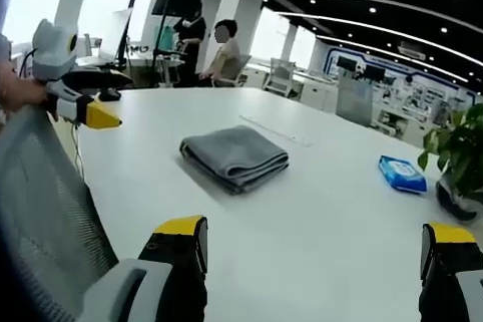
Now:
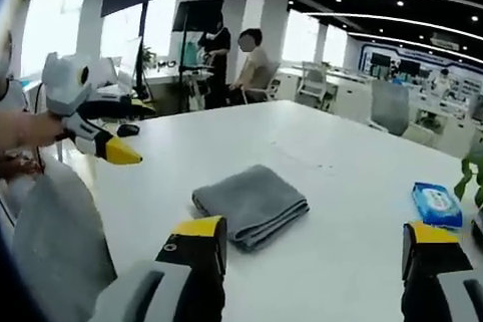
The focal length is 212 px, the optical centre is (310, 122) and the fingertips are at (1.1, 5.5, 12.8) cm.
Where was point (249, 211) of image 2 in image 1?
[236, 157]
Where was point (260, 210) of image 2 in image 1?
[247, 157]
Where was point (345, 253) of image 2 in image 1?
[326, 201]
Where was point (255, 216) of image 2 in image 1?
[242, 161]
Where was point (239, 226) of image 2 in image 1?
[231, 164]
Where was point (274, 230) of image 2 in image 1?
[260, 175]
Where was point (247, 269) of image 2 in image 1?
[234, 208]
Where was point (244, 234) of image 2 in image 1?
[234, 172]
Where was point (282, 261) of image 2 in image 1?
[269, 202]
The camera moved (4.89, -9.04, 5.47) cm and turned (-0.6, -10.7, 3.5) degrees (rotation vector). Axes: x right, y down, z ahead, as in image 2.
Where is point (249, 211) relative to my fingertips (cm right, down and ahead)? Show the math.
Match in image 1: (236, 157)
Lens distortion: too large to triangulate
Depth ≈ 34.3 cm
Right of the camera ≈ -10.9 cm
Down from the camera ≈ 15.8 cm
Offset = (right, down, depth) - fingertips = (-10.9, 15.8, 34.3) - (1.1, 5.5, 12.8) = (-12.0, 10.3, 21.5) cm
Between the fingers? no
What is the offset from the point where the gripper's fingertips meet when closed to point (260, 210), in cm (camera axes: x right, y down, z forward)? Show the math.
Match in image 1: (247, 157)
Lens distortion: too large to triangulate
Depth ≈ 35.2 cm
Right of the camera ≈ -9.0 cm
Down from the camera ≈ 15.8 cm
Offset = (right, down, depth) - fingertips = (-9.0, 15.8, 35.2) - (1.1, 5.5, 12.8) = (-10.1, 10.3, 22.4) cm
Between the fingers? no
